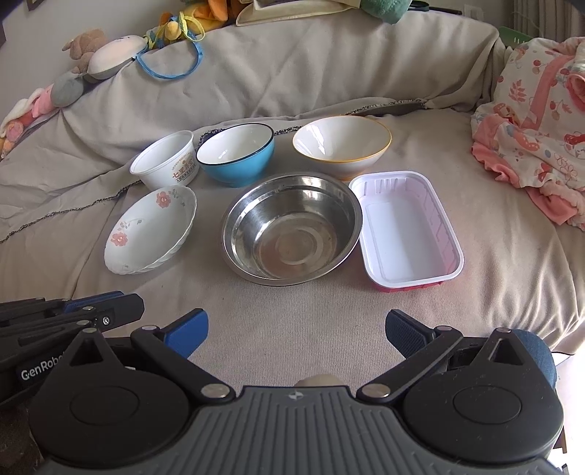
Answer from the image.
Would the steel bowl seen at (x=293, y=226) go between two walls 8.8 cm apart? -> No.
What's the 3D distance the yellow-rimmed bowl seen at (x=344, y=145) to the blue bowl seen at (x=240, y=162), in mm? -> 186 mm.
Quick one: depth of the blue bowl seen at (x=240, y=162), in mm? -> 401 mm.
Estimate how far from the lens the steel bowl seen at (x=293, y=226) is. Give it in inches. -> 15.1 in.
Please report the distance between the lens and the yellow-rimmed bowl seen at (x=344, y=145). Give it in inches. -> 18.0 in.
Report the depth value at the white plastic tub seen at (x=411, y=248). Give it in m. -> 0.331 m.
